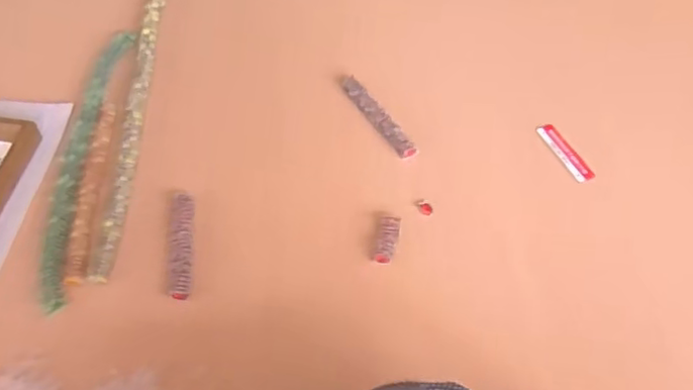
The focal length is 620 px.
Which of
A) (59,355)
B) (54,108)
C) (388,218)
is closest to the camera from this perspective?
(59,355)

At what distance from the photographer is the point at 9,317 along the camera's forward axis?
1.458 ft

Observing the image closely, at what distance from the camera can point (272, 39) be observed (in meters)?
0.65

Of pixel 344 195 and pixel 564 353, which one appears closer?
pixel 564 353

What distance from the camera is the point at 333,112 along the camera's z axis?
1.920ft

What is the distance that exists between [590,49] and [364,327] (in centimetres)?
38.4

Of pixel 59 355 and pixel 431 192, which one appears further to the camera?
pixel 431 192

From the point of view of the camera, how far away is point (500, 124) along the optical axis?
0.58 metres

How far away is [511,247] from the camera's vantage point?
0.51m

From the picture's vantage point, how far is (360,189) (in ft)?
1.77

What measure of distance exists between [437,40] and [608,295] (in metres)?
0.30

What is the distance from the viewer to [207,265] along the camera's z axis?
48.4 cm

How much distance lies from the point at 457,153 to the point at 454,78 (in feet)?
0.30

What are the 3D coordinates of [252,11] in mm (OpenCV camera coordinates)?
(-103, -200, 675)

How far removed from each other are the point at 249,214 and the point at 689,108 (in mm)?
442

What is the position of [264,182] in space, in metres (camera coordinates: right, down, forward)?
(-0.071, -0.011, 0.537)

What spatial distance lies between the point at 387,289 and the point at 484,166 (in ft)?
0.49

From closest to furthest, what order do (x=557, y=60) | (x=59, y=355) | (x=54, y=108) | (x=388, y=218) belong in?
(x=59, y=355)
(x=388, y=218)
(x=54, y=108)
(x=557, y=60)

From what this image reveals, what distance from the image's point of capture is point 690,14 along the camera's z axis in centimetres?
66.9

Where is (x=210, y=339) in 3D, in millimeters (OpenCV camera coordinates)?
(-99, 106, 453)

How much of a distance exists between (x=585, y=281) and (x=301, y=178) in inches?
9.96

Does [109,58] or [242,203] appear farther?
[109,58]

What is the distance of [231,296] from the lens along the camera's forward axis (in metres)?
0.47
